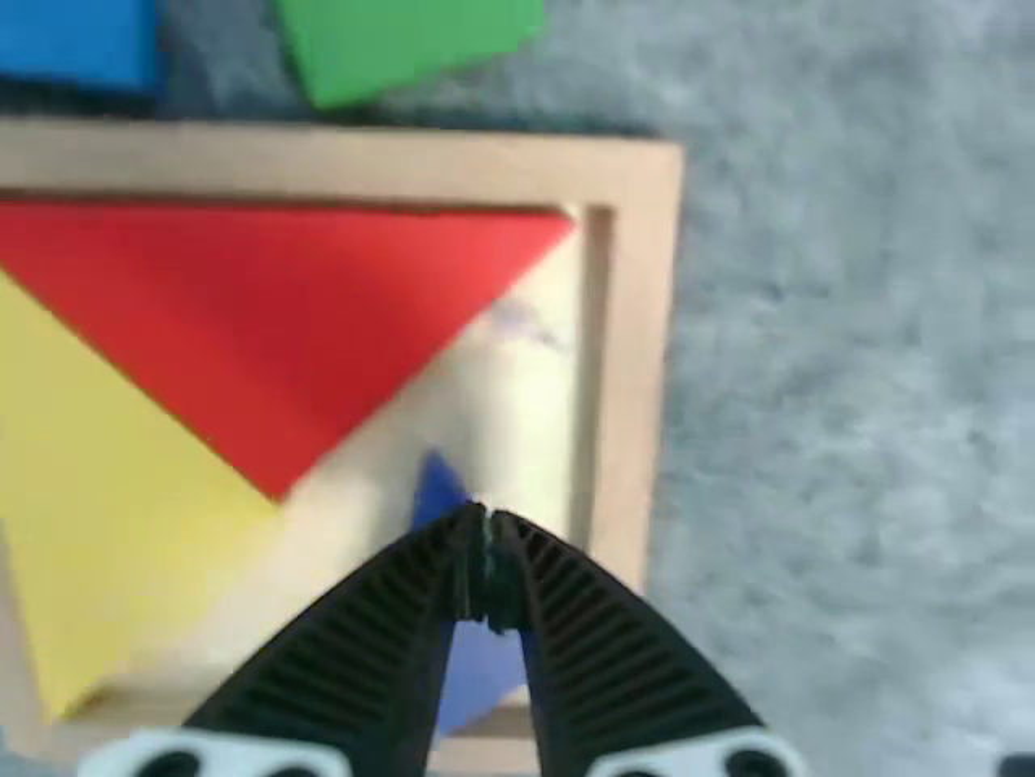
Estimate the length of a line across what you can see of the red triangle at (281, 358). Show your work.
Actual span ≈ 4.8 cm
Edge pixels: (278, 496), (285, 209)
Span in the image = √((285 − 278)² + (496 − 209)²) = 287 px
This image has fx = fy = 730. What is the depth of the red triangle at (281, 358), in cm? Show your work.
Depth = focal length × actual span / span in the image = 730 × 4.8 / 287 = 12.2 cm
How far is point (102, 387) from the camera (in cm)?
12.0
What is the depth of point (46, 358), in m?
0.117
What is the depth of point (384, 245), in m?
0.111
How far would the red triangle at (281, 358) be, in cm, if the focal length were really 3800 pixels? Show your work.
Depth = focal length × actual span / span in the image = 3800 × 4.8 / 287 = 63.6 cm
